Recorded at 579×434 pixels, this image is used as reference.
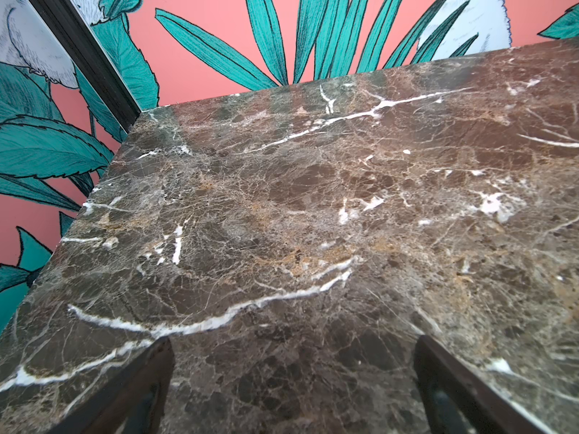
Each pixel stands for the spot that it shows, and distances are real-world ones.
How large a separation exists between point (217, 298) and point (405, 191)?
17.7 cm

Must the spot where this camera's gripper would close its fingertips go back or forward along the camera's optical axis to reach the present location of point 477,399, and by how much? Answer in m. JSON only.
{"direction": "back", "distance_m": 0.031}

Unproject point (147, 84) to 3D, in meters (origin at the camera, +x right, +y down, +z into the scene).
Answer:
(-0.229, -0.201, 0.392)

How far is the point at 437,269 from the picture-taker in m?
0.170

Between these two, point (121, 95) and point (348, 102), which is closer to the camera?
point (348, 102)

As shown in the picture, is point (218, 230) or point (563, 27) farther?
point (563, 27)

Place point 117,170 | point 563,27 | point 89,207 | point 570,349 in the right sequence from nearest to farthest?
point 570,349
point 89,207
point 117,170
point 563,27

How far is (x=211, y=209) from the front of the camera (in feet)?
0.791

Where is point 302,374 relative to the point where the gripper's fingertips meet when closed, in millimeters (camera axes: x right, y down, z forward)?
(7, 40, 53)

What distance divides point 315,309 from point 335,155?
0.496 feet

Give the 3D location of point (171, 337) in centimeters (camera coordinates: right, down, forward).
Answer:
(-8.3, 7.9, 17.5)

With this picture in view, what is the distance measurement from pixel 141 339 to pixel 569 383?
10.06 inches

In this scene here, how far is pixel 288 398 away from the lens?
14.3cm

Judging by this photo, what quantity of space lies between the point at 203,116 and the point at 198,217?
0.180 metres

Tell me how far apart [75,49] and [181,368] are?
430 mm

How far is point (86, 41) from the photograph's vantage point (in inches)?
13.51

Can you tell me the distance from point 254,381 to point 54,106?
1.316 ft

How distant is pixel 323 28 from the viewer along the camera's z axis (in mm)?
340

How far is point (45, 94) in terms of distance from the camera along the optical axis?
0.308m

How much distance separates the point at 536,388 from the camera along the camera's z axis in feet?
0.414

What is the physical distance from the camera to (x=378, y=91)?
1.025 feet

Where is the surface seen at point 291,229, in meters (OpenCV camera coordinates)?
(0.002, 0.010, 0.211)

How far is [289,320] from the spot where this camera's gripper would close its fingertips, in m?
0.074

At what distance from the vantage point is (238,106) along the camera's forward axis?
1.159ft

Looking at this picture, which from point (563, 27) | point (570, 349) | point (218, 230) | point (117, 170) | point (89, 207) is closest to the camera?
point (570, 349)

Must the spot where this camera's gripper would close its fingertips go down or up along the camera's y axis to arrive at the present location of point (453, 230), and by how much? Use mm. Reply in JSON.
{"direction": "up", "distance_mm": 39}
